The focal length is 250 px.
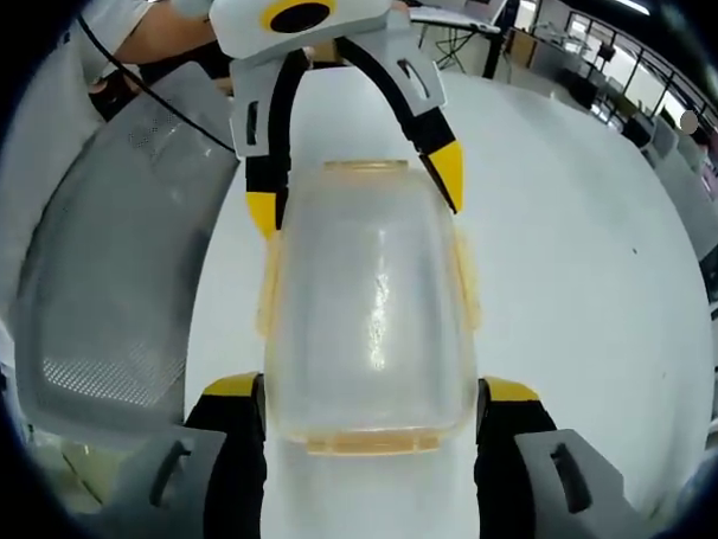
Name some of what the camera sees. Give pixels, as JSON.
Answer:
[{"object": "clear plastic food container", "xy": [369, 301]}, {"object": "grey mesh office chair", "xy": [108, 277]}]

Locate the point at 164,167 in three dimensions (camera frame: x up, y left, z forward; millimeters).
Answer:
(122, 235, 215)

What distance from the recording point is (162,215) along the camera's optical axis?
0.217 meters

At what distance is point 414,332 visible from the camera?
0.149 m

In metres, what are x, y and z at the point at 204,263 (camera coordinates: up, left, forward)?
(0.006, 0.160, 0.226)

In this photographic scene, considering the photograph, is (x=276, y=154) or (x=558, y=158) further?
(x=558, y=158)

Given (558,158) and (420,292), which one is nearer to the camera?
(420,292)

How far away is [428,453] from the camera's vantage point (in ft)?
0.475

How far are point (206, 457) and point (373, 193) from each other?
0.195m

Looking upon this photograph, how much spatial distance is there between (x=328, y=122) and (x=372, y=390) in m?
0.339

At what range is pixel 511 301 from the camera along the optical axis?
0.192 m

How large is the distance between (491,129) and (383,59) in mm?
308

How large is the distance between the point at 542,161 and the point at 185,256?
1.640 feet

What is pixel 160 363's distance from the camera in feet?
0.568

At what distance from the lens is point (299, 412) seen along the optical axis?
0.126 meters

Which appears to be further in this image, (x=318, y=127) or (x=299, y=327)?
(x=318, y=127)

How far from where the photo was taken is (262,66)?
94 millimetres

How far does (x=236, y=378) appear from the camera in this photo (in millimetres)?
96
